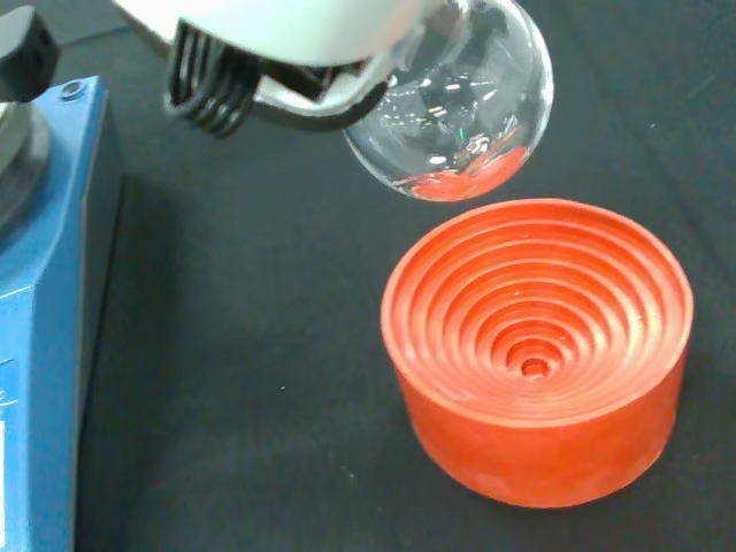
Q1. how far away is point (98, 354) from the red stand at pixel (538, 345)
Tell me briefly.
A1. About 7.4 inches.

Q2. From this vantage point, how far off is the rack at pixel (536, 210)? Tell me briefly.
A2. I don't see a rack.

